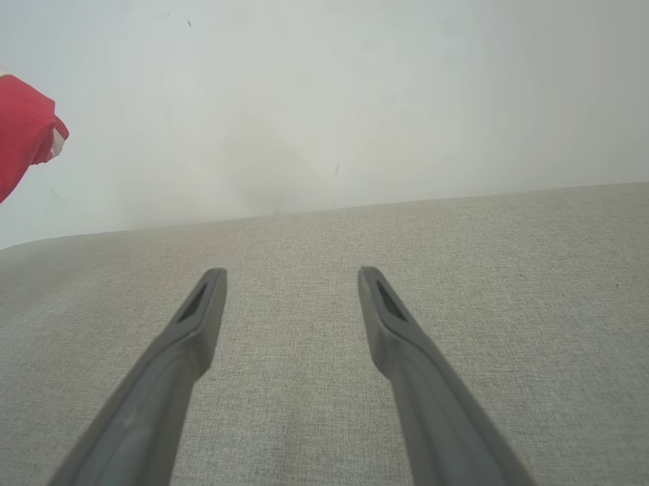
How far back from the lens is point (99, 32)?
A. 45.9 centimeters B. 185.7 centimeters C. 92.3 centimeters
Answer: A
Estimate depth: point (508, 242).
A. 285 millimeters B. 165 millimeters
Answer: A
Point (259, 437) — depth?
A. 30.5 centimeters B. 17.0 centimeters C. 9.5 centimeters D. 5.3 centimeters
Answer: B
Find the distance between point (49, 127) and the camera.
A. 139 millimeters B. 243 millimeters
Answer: B
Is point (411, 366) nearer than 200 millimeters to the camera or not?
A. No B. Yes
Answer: B
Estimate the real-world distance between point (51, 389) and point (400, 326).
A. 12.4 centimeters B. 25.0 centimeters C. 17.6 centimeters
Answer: B
